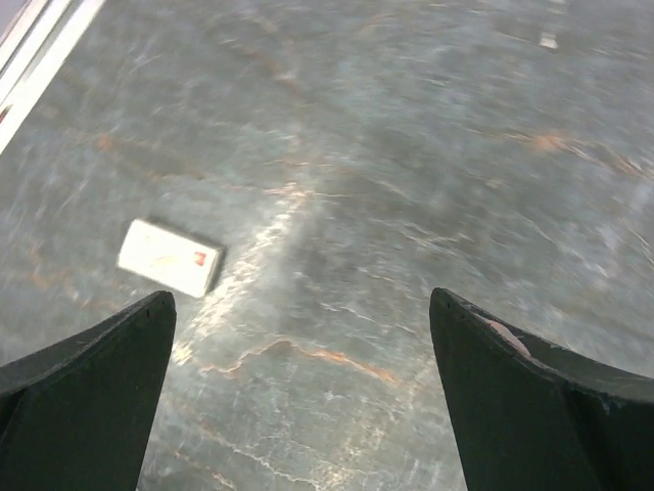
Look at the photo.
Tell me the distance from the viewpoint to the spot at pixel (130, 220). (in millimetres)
Looks like 274 millimetres.
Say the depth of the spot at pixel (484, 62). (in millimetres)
Somewhere near 261 millimetres.
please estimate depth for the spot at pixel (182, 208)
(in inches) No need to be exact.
11 inches from the camera.
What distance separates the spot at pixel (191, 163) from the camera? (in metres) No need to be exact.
About 0.27 metres.
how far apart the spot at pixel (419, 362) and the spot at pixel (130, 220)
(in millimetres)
Somewhere around 201 millimetres.
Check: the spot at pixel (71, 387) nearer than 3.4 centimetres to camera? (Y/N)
N
